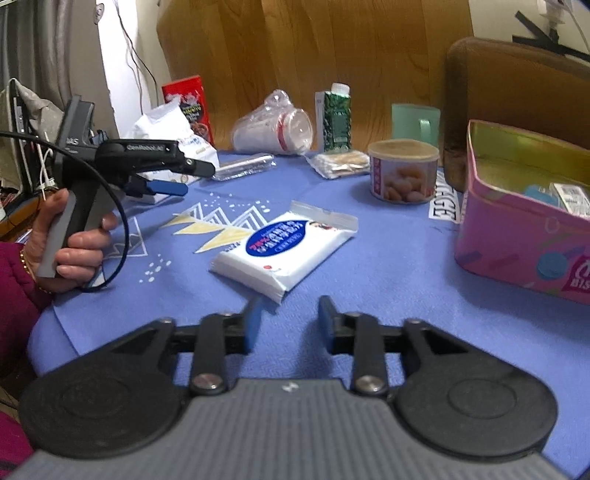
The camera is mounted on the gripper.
Let me know the depth of the spot at <196, 245>.
Answer: Around 26.3 centimeters
Let me know the depth of the spot at <368, 301>.
Answer: Around 17.4 centimeters
Let me know the depth of the spot at <65, 338>.
Answer: Around 16.8 centimeters
Let me know the depth of the spot at <199, 207>.
Answer: Around 34.1 centimeters
Let me know the depth of the spot at <469, 266>.
Answer: Around 17.6 centimeters
Let me know the depth of the spot at <194, 175>.
Answer: Around 28.4 centimeters
How far does the spot at <113, 276> lie from the point of view of this shot?
Answer: Around 21.9 centimeters
